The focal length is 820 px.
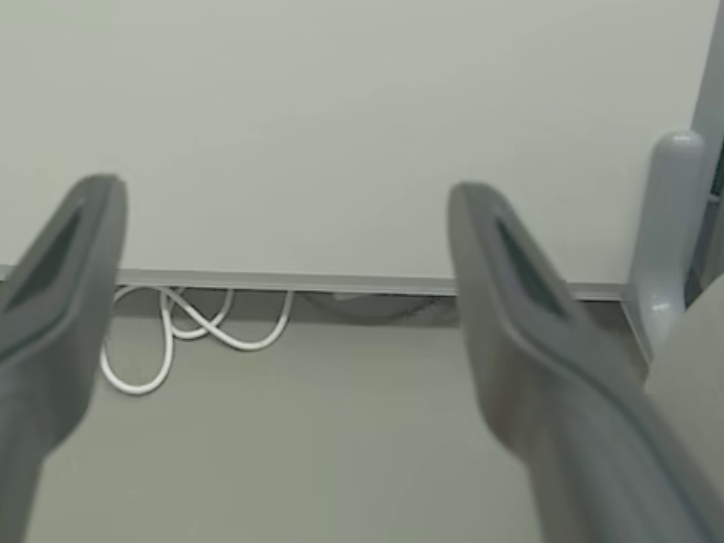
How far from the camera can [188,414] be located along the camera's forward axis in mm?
754

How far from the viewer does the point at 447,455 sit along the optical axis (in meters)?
0.725

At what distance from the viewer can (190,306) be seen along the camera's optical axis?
0.840 m

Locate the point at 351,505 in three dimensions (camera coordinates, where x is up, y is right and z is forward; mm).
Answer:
(-187, -12, 686)

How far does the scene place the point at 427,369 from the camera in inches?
31.66

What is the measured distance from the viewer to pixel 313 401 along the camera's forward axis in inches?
30.20

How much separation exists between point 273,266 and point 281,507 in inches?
8.58

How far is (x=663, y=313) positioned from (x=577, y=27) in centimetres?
27.8

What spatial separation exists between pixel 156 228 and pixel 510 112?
1.109 ft

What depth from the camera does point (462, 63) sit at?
640 mm

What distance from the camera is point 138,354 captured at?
80.7 cm

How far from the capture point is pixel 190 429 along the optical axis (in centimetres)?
73.9

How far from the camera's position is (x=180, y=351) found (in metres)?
0.813

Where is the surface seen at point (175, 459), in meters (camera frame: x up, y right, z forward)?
(-0.161, -0.163, 0.716)

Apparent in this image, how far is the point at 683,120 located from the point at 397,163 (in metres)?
0.234

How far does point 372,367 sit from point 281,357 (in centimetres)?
8.9

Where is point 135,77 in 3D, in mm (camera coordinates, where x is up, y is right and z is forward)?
(162, -191, 653)

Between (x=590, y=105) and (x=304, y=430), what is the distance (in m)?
0.371
